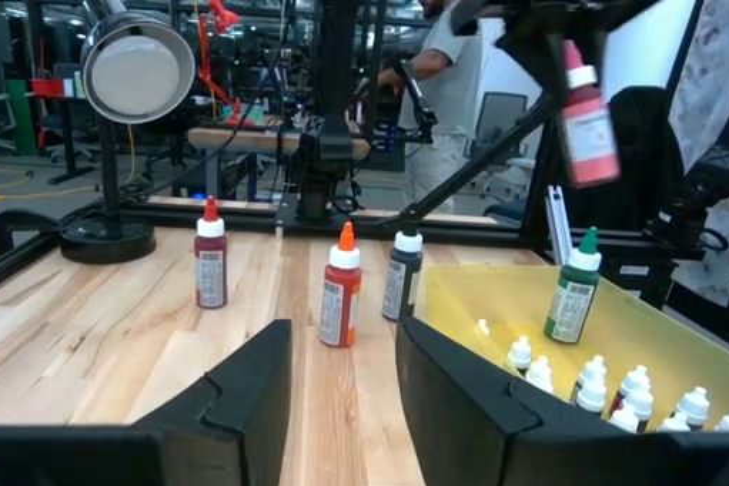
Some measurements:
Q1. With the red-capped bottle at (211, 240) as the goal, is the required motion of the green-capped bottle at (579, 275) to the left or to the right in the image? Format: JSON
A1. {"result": "left"}

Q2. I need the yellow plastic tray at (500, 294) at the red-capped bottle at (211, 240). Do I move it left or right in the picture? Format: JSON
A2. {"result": "left"}

